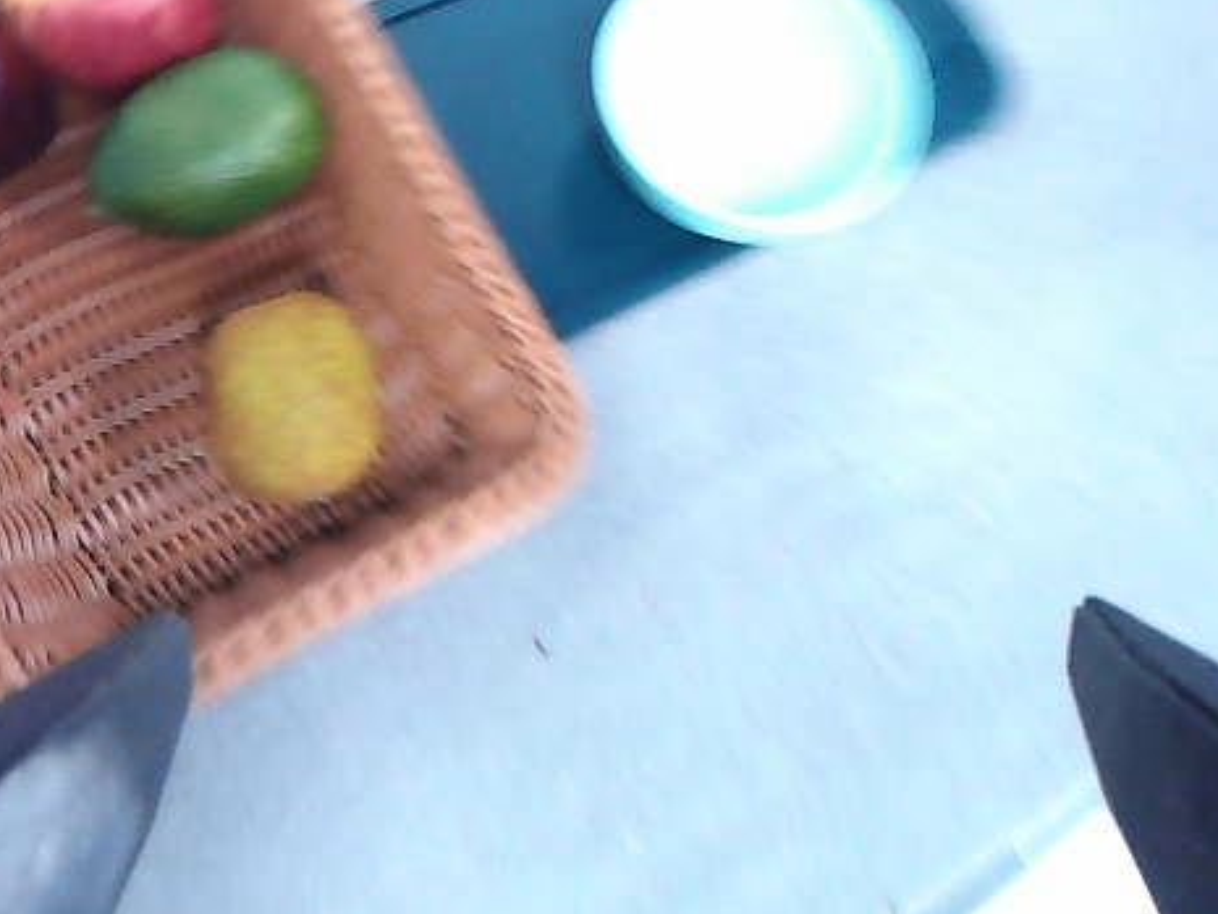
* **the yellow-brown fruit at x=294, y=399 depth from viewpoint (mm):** 385
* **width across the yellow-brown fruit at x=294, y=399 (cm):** 5
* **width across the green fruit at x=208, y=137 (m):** 0.06
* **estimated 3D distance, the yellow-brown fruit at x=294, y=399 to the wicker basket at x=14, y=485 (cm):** 10
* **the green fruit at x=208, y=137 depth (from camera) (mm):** 402
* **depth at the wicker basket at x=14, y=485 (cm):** 39
